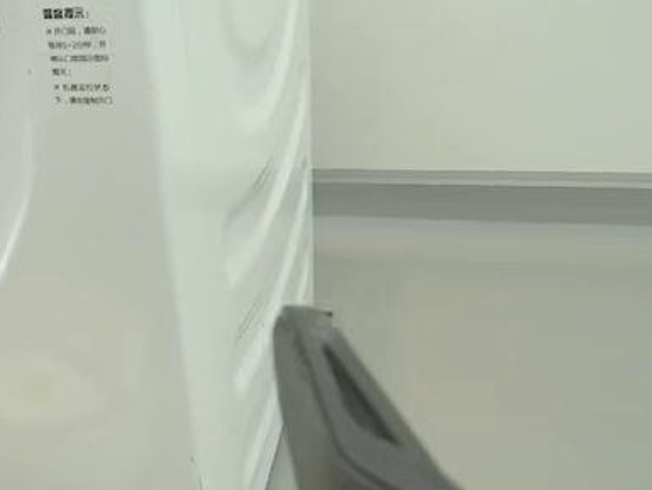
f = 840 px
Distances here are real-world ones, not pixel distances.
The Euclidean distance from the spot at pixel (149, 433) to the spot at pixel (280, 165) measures 25.8 cm.
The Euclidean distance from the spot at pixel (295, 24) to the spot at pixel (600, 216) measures 58.8 cm.
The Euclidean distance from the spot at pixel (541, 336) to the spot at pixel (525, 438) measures 15.3 cm.
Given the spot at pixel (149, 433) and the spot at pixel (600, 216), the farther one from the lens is the spot at pixel (600, 216).
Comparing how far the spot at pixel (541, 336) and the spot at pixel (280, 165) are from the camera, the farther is the spot at pixel (541, 336).
